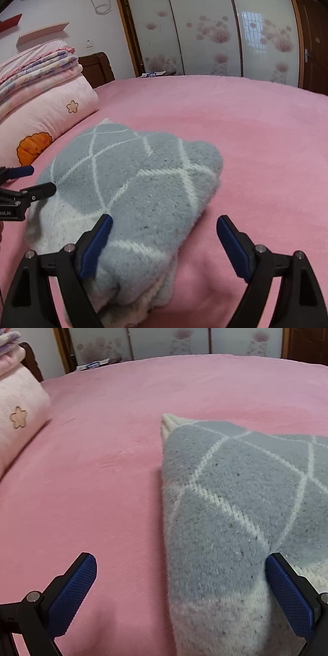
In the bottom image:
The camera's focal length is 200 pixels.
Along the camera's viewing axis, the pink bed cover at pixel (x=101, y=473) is 32.5 cm out.
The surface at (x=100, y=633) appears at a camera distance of 16.0 cm.
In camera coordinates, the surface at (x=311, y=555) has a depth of 9.0 cm.
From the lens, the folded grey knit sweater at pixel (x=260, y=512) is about 11.0 cm away.
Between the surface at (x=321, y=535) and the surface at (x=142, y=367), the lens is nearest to the surface at (x=321, y=535).
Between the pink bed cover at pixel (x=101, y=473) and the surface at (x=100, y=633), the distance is 24.4 cm.
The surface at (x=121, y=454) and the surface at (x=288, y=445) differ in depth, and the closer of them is the surface at (x=288, y=445).
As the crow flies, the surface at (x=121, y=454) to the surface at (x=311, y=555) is 32.8 cm.
